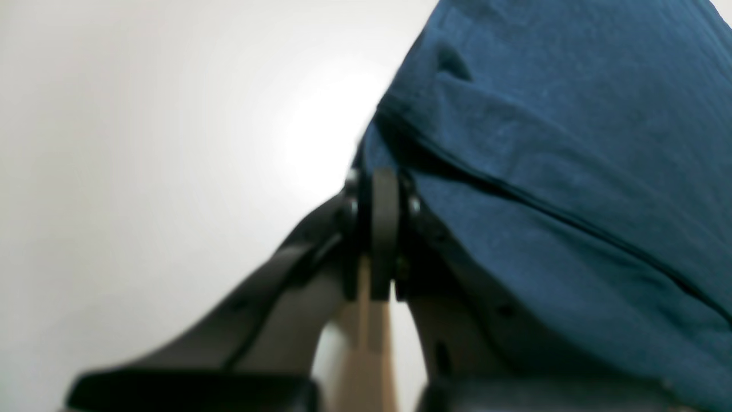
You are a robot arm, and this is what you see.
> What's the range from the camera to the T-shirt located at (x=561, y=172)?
5.8 inches.
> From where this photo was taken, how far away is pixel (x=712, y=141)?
7.6 inches.
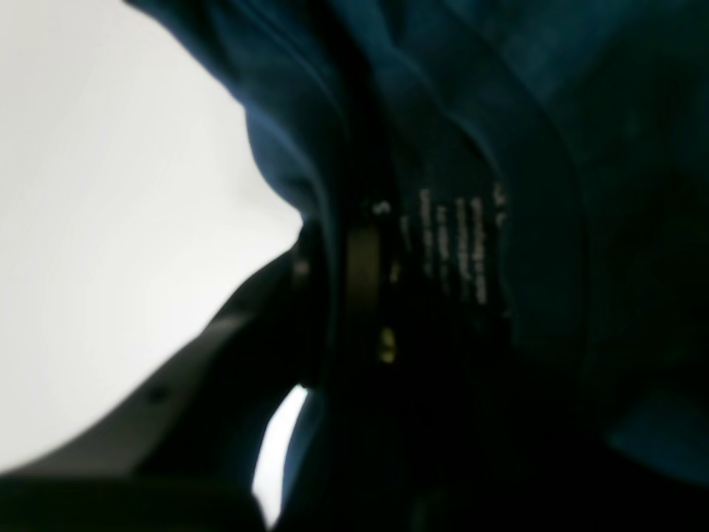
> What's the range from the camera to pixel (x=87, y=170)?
5.1 inches.
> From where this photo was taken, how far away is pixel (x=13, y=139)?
5.2 inches.
